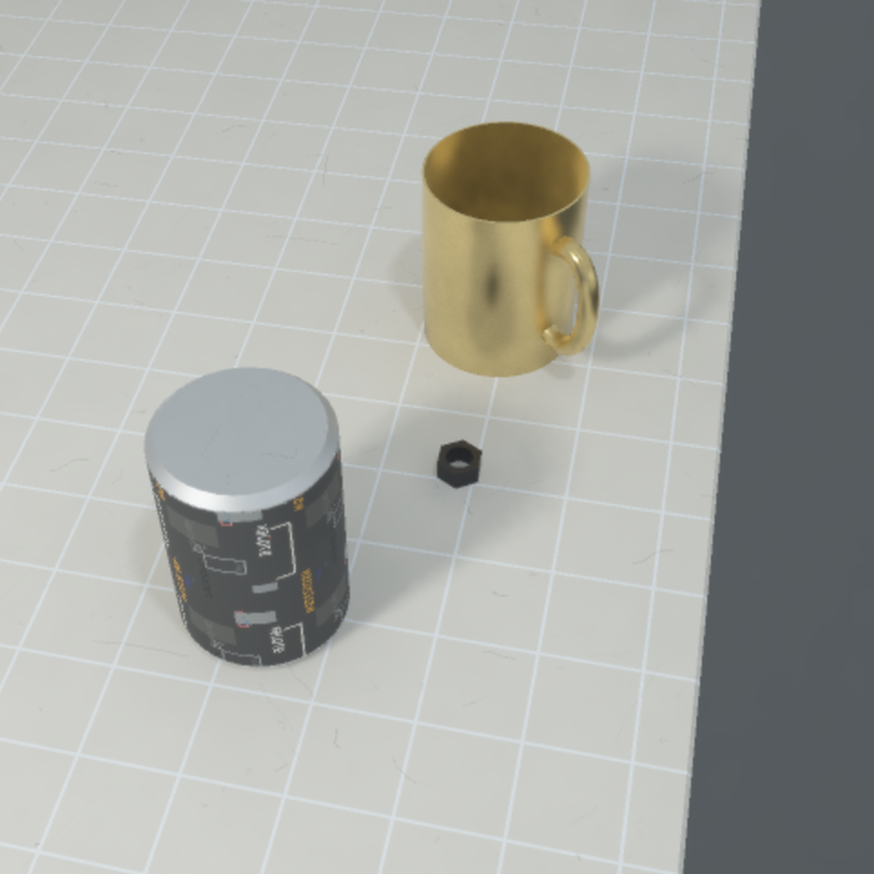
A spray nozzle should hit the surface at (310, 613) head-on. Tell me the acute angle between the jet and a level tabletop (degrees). 0
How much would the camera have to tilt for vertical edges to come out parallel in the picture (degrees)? 47
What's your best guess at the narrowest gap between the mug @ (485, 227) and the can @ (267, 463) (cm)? 12.9
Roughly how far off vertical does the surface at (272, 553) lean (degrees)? 0
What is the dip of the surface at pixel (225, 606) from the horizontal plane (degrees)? 90
